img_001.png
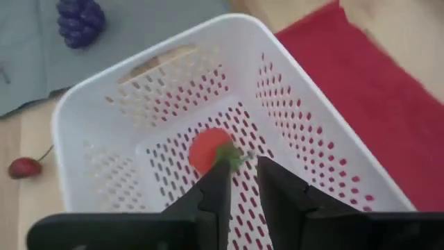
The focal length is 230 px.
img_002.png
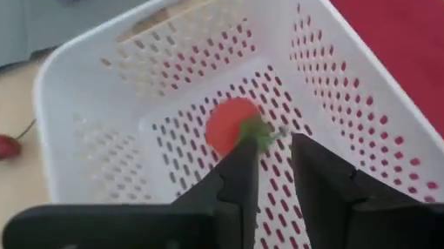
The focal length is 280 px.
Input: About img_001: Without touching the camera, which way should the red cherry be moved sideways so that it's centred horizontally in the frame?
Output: right
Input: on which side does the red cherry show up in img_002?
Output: left
